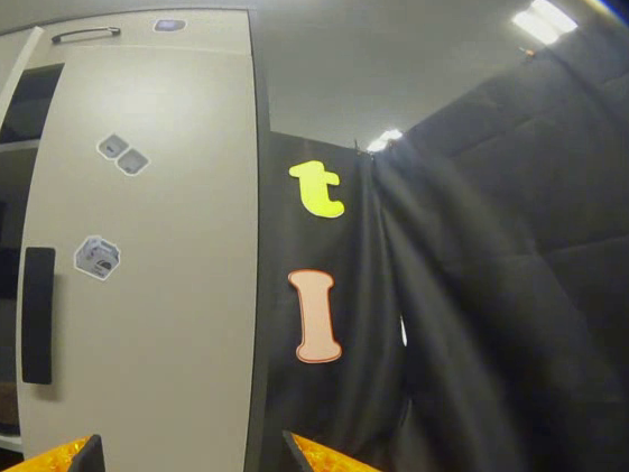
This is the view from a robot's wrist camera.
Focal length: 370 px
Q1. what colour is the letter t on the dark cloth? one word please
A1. yellow

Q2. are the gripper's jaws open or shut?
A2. the jaws are open, with a wide gap between them.

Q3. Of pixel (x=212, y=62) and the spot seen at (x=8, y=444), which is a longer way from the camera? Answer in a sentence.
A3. Ranking pixel (x=212, y=62) and the spot seen at (x=8, y=444) by depth, the farther comes out as pixel (x=212, y=62).

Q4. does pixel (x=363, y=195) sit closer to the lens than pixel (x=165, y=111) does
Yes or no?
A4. No.

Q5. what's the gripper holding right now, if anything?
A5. nothing, it's empty

